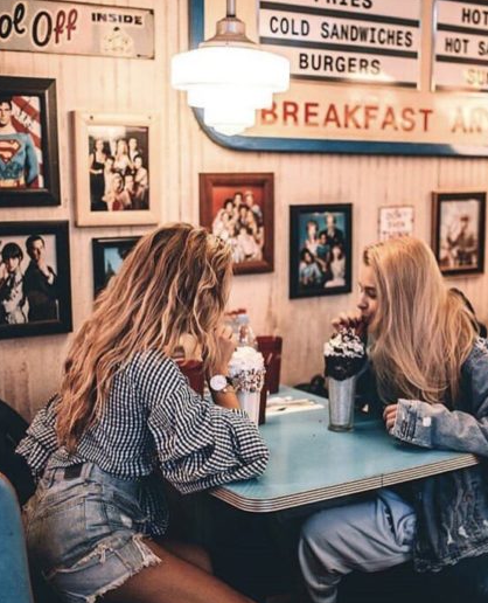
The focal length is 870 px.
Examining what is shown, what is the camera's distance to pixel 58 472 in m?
2.18

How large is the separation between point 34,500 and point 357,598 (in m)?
1.32

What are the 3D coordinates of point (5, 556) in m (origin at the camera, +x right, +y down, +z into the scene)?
(-0.47, 0.50, 1.69)

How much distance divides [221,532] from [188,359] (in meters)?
0.92

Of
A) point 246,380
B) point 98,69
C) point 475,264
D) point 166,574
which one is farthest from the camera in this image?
point 475,264

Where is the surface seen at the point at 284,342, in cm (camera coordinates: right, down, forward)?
(16, 17, 347)

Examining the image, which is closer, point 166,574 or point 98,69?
point 166,574

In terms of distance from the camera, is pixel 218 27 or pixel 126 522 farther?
pixel 218 27

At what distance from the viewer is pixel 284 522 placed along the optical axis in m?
3.01

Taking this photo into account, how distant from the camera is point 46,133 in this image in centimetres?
284

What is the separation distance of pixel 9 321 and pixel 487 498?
62.5 inches

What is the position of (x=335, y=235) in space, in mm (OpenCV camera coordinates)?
(375, -269, 3541)

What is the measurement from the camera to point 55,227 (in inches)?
114

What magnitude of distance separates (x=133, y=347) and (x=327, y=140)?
1590mm

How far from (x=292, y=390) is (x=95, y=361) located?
1077 millimetres

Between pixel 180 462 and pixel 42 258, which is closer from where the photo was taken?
pixel 180 462

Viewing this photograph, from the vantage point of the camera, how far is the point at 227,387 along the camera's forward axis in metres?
2.42

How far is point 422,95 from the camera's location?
3.67m

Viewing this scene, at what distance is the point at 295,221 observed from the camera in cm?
342

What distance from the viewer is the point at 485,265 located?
13.2 ft

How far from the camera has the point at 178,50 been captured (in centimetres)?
308

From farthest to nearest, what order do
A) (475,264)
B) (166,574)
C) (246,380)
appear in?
(475,264) → (246,380) → (166,574)

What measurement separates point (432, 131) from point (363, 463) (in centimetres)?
194
